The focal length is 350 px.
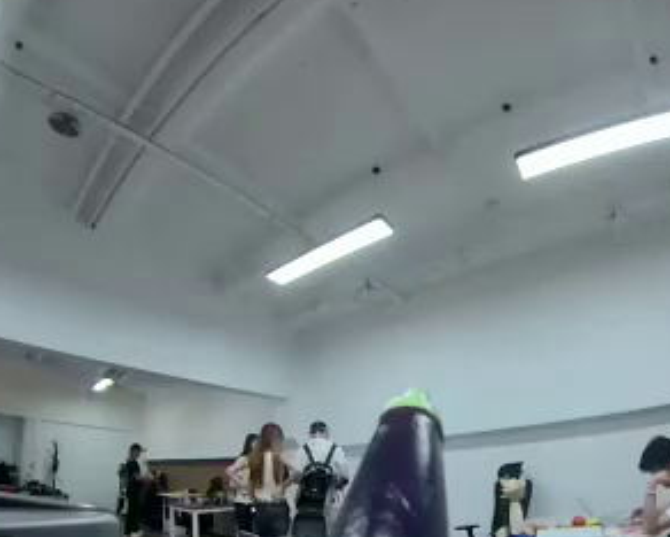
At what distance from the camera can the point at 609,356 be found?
235.9 cm

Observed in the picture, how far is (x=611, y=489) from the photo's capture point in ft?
6.275

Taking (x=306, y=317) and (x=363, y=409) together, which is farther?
(x=306, y=317)

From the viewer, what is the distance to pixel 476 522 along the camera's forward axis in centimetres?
250.7

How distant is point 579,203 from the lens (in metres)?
2.757

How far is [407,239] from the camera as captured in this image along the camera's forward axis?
3.528m

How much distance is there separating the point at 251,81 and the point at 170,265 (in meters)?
2.271

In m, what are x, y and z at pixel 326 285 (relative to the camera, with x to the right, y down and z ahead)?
(-0.098, 0.200, 4.219)

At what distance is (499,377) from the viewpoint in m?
2.946

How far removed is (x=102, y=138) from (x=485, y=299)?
3.743 meters

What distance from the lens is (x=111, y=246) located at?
11.041 feet

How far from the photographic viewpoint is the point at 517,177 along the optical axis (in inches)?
108.42

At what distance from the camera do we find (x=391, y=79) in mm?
2260

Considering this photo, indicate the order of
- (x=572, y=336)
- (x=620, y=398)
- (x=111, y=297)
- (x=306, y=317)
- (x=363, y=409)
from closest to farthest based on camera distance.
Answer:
(x=620, y=398) → (x=572, y=336) → (x=111, y=297) → (x=363, y=409) → (x=306, y=317)

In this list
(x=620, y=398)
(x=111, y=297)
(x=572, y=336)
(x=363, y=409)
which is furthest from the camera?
(x=363, y=409)

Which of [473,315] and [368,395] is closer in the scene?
[473,315]

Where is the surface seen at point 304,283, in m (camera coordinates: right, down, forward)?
(-0.370, 0.170, 4.202)

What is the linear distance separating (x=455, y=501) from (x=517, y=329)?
183.7 centimetres

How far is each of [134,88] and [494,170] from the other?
2.764 m

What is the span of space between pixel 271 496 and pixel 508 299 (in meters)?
2.889

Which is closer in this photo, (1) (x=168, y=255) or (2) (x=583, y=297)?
(2) (x=583, y=297)

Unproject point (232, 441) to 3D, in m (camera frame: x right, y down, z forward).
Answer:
(-1.740, 2.710, 5.090)

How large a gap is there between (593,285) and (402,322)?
2.039m
